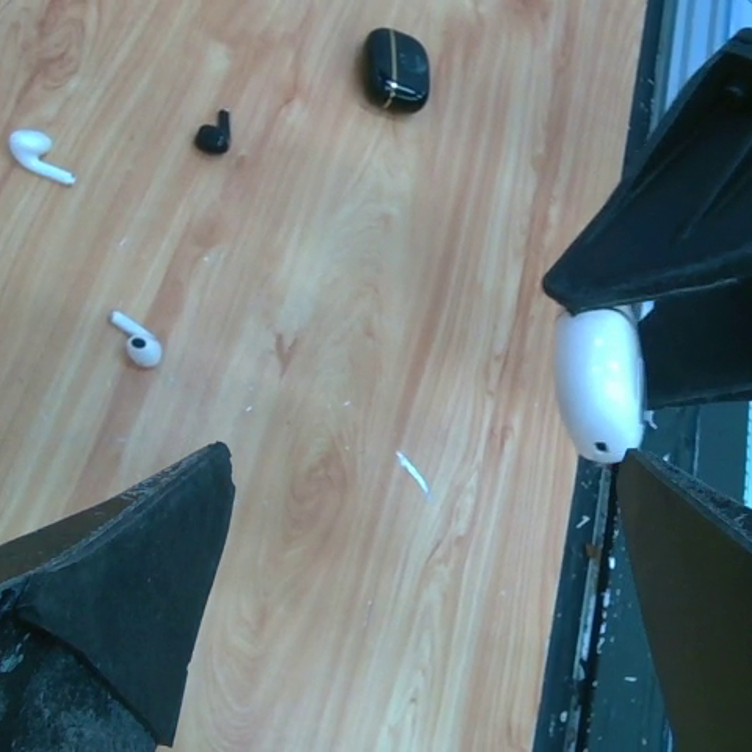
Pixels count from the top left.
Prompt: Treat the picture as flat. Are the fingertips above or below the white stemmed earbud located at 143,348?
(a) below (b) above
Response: a

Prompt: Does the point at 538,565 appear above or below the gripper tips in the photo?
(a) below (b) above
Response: a

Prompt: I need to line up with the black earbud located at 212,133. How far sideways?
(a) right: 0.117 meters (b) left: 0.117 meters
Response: b

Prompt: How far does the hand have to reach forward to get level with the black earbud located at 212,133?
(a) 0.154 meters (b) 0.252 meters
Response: b

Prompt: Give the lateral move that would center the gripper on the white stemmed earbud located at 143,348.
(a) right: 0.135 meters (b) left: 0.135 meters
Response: b

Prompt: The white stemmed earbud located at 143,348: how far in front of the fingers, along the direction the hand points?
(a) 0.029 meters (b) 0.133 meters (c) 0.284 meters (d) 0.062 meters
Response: b

